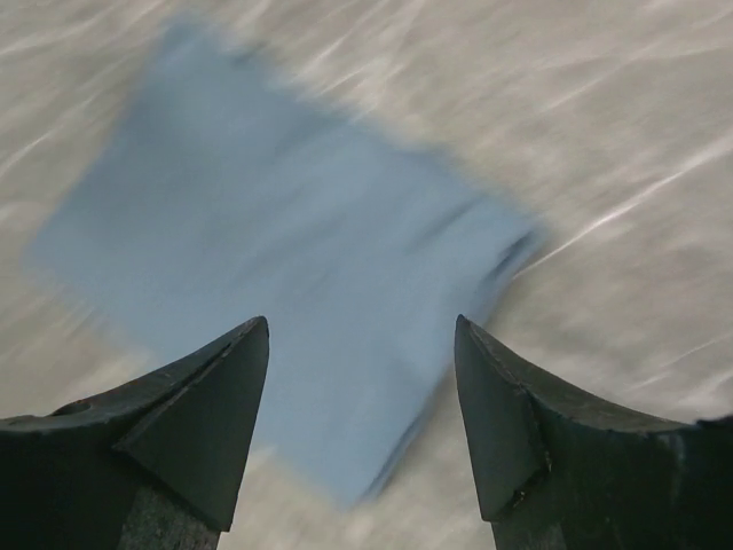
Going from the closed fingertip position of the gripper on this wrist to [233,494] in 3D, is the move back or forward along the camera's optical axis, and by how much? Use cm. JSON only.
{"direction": "back", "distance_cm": 3.5}

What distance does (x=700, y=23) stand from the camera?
265mm

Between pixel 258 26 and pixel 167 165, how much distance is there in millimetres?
119

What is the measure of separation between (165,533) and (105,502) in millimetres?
23

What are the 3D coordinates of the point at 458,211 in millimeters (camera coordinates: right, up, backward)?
(54, 40, -292)

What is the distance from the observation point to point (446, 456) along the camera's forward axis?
0.295 m

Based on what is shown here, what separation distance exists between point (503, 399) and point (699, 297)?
0.244m

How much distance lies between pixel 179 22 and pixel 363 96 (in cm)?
15.3

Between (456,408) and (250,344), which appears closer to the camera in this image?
(250,344)

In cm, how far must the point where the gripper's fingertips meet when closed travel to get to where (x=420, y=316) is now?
15.2

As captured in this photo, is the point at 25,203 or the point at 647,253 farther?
the point at 25,203

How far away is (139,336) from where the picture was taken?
335 mm

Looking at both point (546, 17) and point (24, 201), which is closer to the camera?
point (546, 17)

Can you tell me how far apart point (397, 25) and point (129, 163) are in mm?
219

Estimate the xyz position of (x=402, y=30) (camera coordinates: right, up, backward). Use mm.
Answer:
(18, 161, -297)

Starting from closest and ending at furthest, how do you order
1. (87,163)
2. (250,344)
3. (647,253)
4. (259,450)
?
(250,344) → (647,253) → (259,450) → (87,163)

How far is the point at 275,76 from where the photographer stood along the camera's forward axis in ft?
1.030

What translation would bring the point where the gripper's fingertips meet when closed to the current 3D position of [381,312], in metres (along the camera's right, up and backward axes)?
(0.010, -0.008, -0.152)

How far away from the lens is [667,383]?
0.887 feet

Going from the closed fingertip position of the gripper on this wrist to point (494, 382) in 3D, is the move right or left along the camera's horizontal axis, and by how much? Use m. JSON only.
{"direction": "right", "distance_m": 0.031}

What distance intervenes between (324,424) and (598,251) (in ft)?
0.694

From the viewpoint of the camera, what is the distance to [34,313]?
1.156ft

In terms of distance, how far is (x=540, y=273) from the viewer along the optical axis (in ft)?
0.929

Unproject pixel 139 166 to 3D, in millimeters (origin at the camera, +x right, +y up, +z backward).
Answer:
(-177, 79, -334)

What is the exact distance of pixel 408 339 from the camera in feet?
0.979

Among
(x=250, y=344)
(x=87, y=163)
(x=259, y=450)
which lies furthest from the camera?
(x=87, y=163)

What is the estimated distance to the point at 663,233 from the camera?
0.270 metres
